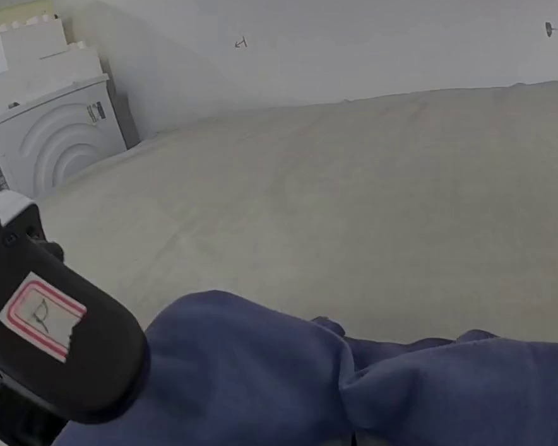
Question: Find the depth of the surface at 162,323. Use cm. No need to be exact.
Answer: Depth: 17 cm.

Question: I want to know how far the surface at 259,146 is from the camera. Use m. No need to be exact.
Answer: 0.61 m, roughly.

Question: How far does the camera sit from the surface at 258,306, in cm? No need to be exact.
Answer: About 16 cm from the camera.

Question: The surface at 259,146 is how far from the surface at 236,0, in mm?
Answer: About 832 mm.

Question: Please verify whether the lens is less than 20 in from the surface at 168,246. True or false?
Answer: true

